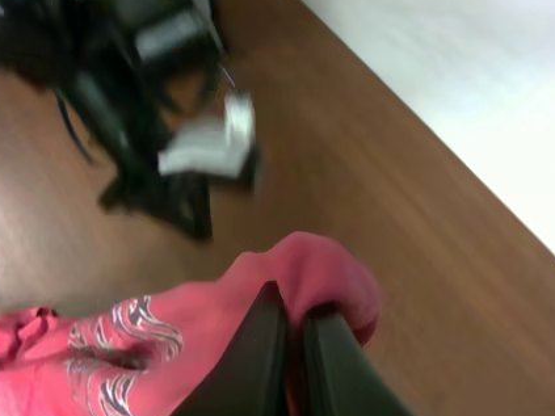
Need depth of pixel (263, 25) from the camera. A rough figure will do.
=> 76cm
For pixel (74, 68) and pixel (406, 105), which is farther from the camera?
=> pixel (406, 105)
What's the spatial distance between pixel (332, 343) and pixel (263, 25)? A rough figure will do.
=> 77cm
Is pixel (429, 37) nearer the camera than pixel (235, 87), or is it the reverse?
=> pixel (429, 37)
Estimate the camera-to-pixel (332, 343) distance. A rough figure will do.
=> 7cm
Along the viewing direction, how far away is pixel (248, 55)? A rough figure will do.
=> 72cm
